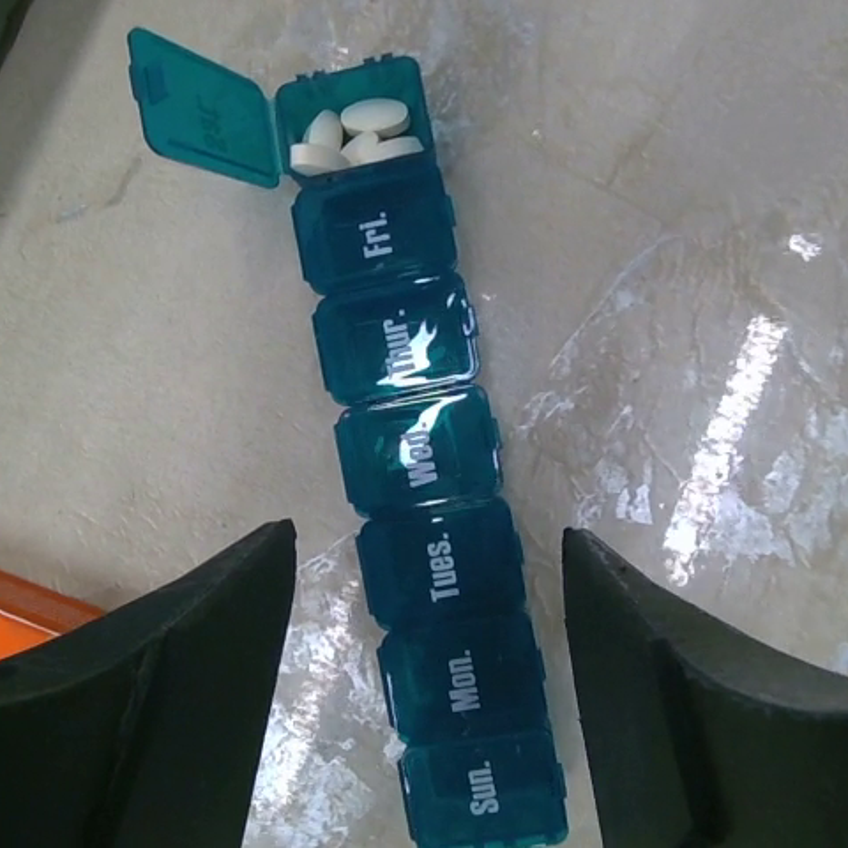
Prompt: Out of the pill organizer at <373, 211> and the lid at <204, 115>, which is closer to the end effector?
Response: The pill organizer is closer.

